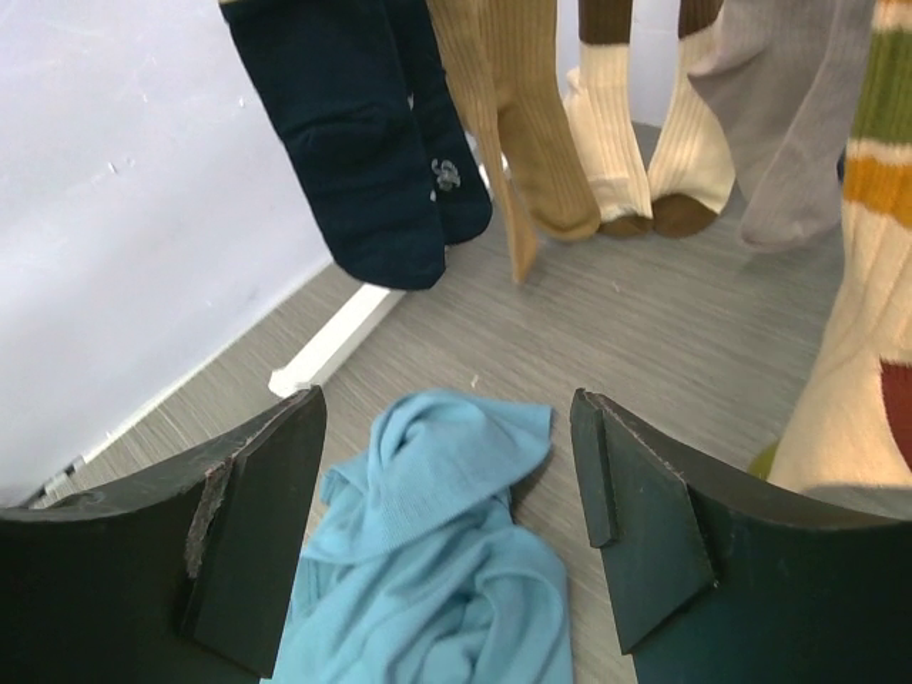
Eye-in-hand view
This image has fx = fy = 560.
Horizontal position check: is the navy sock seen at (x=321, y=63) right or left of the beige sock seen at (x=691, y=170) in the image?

left

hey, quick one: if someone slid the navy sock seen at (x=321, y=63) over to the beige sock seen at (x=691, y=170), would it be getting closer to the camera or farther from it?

farther

